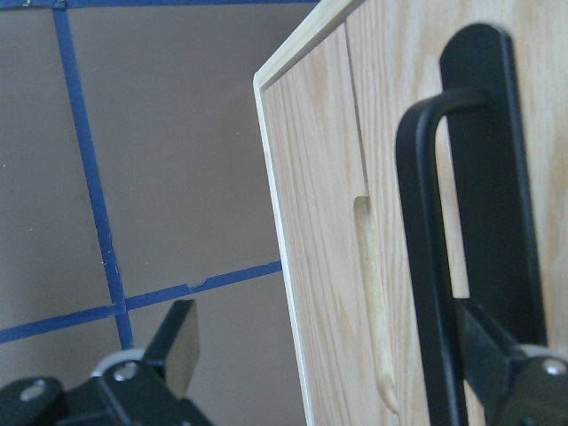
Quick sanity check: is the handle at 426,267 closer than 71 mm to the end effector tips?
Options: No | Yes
Yes
